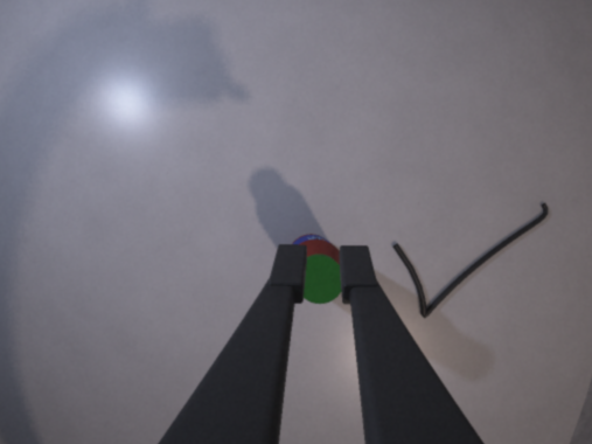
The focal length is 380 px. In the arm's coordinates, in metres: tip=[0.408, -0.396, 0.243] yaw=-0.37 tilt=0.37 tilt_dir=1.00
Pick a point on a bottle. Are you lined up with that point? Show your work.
Bottle: at (321, 269)
Spot straight below the gripper: (306, 230)
Gap right in the picture ~ 0.005 m
Gap up in the picture ~ -0.018 m
Picture right, in the arm's axes = (cos(yaw), sin(yaw)) = (cos(-0.37), sin(-0.37)) = (0.932, -0.362)
Picture up, in the arm's axes = (-sin(yaw), cos(yaw)) = (0.362, 0.932)
Move = gap right * picture right + gap up * picture up = 0.005 * (0.932, -0.362) + (-0.018) * (0.362, 0.932) = (-0.002, -0.019) m
Target = tip + move = (0.408, -0.396) + (-0.002, -0.019) = (0.406, -0.415) m
Length of the move = sqrt((-0.002)**2 + (-0.019)**2) = 0.019 m
Lined up (within 0.02 m)? 0.019 < 0.02, so yes
